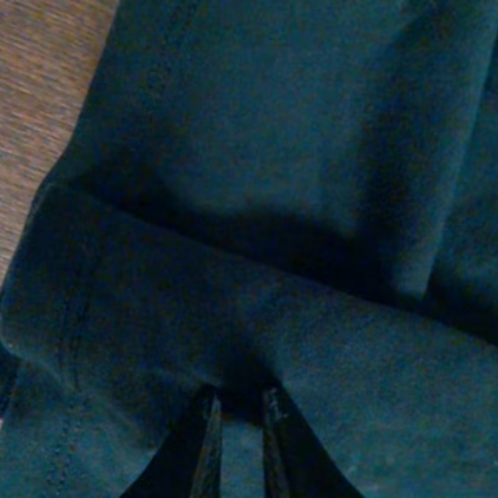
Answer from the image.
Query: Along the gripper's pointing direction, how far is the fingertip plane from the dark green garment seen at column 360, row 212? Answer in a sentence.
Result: The approach-axis offset between the TCP and the dark green garment is 1.3 in.
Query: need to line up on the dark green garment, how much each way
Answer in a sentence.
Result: The end effector points straight at the dark green garment after shifting 1.2 in to the right and 1.2 in up.
